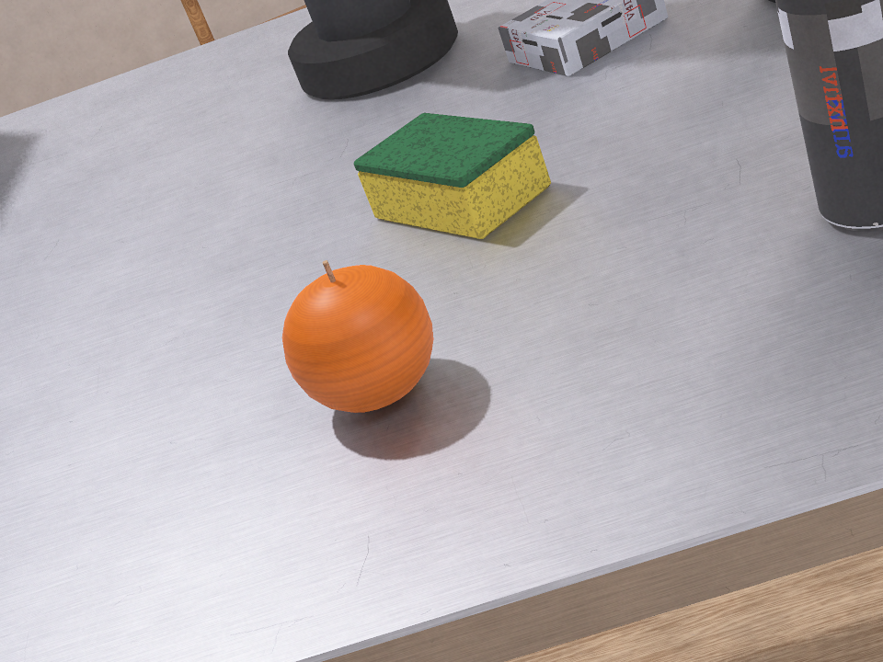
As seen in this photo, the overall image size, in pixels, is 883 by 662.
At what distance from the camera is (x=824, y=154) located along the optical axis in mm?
585

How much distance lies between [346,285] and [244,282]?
196 mm

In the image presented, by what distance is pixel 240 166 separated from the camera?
920mm

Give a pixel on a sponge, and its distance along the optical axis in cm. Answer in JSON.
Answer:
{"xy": [453, 174], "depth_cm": 70.1}

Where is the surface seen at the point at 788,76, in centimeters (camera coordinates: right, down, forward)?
(19.6, -14.4, 75.8)

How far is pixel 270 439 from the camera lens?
2.029ft

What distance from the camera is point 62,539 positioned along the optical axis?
23.84 inches

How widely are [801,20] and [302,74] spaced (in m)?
0.494

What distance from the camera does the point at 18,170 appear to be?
1073mm

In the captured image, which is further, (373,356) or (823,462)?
(373,356)

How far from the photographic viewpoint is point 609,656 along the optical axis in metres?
1.559

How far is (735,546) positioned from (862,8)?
0.740 feet

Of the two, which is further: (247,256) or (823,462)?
(247,256)

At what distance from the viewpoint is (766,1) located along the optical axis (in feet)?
2.821

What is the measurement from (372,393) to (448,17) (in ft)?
1.532

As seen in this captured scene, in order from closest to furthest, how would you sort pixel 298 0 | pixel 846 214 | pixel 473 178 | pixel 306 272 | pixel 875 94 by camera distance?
1. pixel 875 94
2. pixel 846 214
3. pixel 473 178
4. pixel 306 272
5. pixel 298 0

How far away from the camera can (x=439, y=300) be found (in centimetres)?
67.5

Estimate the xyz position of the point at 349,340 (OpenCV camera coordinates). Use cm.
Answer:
(-3.9, 0.4, 57.1)
